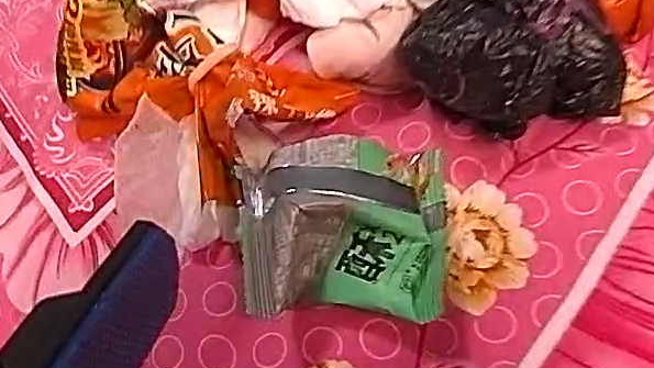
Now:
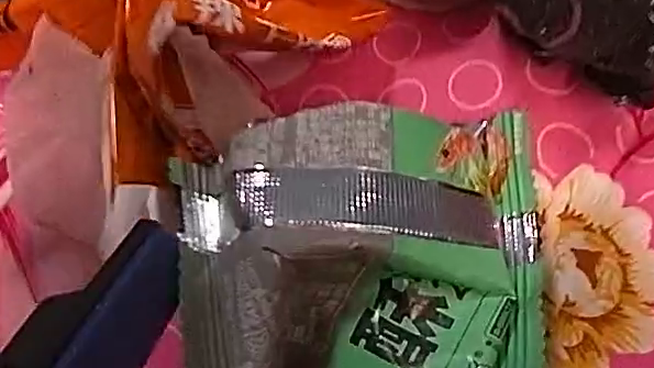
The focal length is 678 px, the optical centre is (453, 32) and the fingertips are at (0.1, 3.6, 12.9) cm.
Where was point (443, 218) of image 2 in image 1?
[388, 197]
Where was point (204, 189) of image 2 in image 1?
[255, 187]
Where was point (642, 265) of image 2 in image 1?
[515, 236]
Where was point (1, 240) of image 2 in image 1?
[101, 243]
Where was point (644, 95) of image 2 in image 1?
[509, 132]
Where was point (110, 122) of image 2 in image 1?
[193, 164]
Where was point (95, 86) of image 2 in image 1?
[175, 141]
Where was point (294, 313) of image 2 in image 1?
[304, 255]
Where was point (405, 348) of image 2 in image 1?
[367, 270]
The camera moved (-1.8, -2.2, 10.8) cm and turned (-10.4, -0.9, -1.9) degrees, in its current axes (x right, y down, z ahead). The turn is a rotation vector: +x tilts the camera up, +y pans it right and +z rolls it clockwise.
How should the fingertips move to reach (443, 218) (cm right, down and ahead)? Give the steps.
Match in image 1: (388, 197)
Lens distortion: small
Corrected for the turn = (388, 197) rotated by (10.4, 0.9, 1.9) degrees = (397, 69)
Disparity in y = 69 - 218 = -149 px
Pixels from centre = 69 - 32 = 37 px
Depth = (focal length × move down - pixels from centre × move ahead) / disparity = (678 × (-2.2) - 37 × 10.8) / (-149) = (-1491.6 - 399.6) / (-149) = -1891.2 / (-149) = 12.7 cm
Right of the camera = (x - centre x) × depth / focal length = (443 - 453) × 12.7 / 678 = -0.2 cm
Down from the camera = (y - centre y) × depth / focal length = (218 - 32) × 12.7 / 678 = 3.5 cm
From the fingertips = (right, down, depth) - fingertips = (-0.2, 3.5, 12.7) - (0.1, 3.6, 12.9) = (-0.3, -0.1, -0.2) cm
Would closing now pinch that exact spot? yes
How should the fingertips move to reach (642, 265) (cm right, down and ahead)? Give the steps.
Match in image 1: (515, 236)
Lens distortion: significant, but it mostly cancels in the depth
Corrected for the turn = (515, 236) rotated by (10.4, 0.9, 1.9) degrees = (519, 110)
Disparity in y = 110 - 265 = -155 px
Pixels from centre = 110 - 32 = 78 px
Depth = (focal length × move down - pixels from centre × move ahead) / disparity = (678 × (-2.2) - 78 × 10.8) / (-155) = (-1491.6 - 842.4) / (-155) = -2334 / (-155) = 15.1 cm
Right of the camera ≈ 4.5 cm
Down from the camera ≈ 5.5 cm
From the fingertips = (right, down, depth) - fingertips = (4.5, 5.5, 15.1) - (0.1, 3.6, 12.9) = (4.4, 1.9, 2.2) cm
Would closing now pinch that exact spot? no
